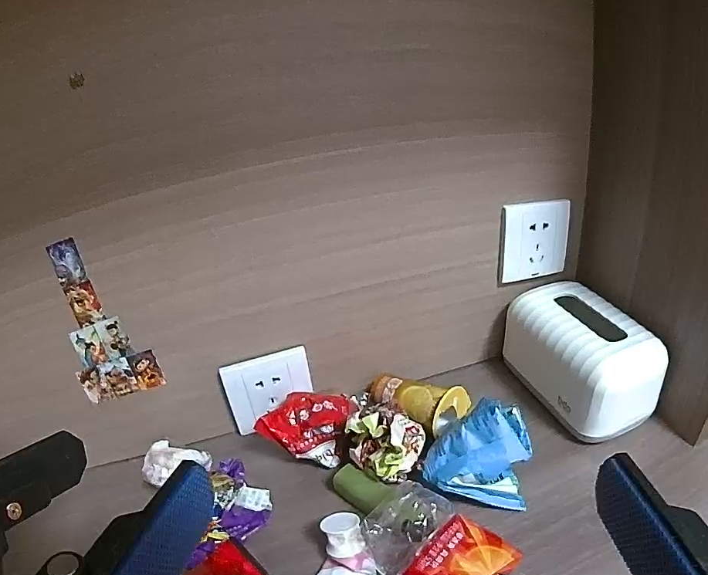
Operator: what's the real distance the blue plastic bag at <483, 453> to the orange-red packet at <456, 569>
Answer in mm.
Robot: About 100 mm
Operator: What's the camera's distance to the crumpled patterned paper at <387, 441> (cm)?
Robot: About 36 cm
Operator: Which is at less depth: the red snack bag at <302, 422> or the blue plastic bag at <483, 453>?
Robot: The blue plastic bag
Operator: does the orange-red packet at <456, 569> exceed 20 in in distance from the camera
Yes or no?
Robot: No
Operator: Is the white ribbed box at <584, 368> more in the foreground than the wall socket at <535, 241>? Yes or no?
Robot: Yes
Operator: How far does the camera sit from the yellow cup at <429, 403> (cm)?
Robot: About 42 cm
